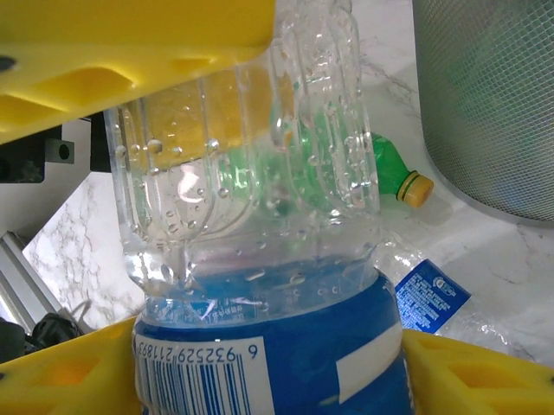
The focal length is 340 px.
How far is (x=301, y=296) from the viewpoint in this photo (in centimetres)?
6.3

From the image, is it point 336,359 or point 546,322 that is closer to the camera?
point 336,359

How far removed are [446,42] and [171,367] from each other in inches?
9.08

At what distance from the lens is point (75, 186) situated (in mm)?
582

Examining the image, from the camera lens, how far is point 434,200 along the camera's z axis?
0.341m

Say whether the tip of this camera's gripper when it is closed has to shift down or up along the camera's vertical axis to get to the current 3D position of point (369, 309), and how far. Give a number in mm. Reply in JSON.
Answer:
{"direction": "up", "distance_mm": 17}

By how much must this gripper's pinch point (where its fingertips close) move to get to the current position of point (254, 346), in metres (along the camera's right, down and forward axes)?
(-0.004, -0.013, -0.035)

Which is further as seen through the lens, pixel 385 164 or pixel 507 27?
pixel 385 164

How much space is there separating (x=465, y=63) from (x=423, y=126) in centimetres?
14.9

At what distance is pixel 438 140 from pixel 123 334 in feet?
0.993

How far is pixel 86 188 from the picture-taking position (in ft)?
1.775

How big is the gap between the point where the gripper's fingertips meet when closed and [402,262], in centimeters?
26.0

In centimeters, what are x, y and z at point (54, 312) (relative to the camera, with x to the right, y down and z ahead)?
(-29.2, 13.5, 44.4)

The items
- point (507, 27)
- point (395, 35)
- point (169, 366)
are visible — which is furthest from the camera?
point (395, 35)

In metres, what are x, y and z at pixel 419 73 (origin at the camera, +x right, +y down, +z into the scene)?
(0.120, -0.115, 0.285)

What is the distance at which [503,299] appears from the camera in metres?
0.282

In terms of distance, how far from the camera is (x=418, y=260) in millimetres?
319

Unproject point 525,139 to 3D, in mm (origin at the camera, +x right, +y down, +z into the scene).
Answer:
(157, -45, 214)

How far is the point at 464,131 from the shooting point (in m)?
0.251

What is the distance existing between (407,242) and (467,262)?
0.178 ft

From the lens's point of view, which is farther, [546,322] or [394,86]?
[394,86]

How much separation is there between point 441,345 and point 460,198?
0.293 m

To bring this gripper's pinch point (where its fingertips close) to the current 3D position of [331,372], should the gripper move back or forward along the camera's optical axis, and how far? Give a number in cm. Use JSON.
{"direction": "back", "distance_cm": 3.4}

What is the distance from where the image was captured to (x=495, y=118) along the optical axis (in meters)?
0.216

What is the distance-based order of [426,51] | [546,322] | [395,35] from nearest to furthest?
[426,51]
[546,322]
[395,35]

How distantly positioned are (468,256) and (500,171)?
87 millimetres

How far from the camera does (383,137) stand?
0.333 metres
